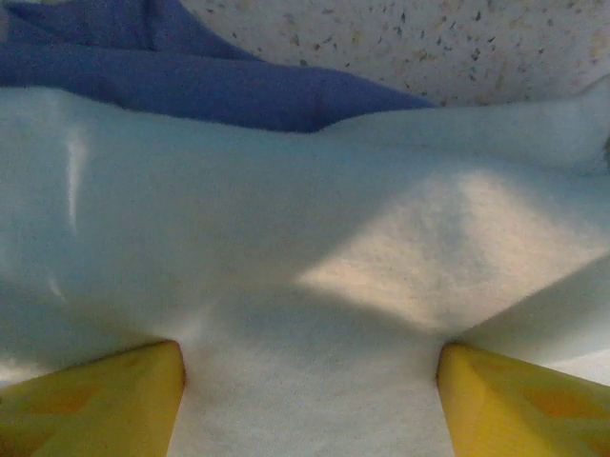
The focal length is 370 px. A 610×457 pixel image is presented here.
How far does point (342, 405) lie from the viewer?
9.3 cm

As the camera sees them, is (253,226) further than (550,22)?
No

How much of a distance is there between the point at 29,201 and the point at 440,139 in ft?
0.329

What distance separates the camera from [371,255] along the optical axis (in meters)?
0.085

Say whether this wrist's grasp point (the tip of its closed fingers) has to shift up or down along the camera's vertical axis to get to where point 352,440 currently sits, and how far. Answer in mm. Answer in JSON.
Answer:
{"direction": "down", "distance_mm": 21}

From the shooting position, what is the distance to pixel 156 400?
0.079m

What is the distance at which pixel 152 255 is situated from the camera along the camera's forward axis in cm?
8.3

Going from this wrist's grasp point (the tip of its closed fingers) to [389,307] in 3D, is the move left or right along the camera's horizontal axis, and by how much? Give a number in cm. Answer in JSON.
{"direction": "right", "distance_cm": 1.9}

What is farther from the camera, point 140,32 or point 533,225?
point 140,32

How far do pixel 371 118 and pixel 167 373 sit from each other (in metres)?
0.084

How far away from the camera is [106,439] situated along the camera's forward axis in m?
0.061

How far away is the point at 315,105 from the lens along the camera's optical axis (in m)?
0.113

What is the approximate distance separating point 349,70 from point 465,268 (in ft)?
0.273

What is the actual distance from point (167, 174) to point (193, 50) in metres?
0.064

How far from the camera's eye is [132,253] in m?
0.082

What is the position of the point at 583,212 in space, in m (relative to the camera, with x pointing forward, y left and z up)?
(0.083, -0.063, 0.003)

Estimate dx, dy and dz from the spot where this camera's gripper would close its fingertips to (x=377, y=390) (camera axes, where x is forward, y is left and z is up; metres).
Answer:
(0.001, -0.017, -0.007)

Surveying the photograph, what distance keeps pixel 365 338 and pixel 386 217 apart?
1.21 inches

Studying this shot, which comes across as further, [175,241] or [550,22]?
[550,22]

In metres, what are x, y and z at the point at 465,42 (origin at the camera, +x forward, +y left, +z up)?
(0.130, -0.057, 0.066)

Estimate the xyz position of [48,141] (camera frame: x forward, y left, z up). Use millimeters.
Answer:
(79, 55, 19)

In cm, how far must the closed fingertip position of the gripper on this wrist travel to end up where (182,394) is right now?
3.3

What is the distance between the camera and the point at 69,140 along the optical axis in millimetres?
79

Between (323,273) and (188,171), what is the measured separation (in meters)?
0.038

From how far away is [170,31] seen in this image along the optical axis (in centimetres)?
12.3
